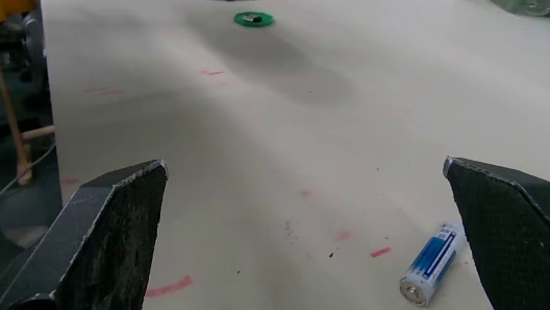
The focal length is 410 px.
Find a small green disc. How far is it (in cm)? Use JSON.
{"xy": [252, 21], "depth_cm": 48.8}
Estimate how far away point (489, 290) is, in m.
0.084
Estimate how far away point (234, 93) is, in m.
0.329
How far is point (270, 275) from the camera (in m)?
0.178
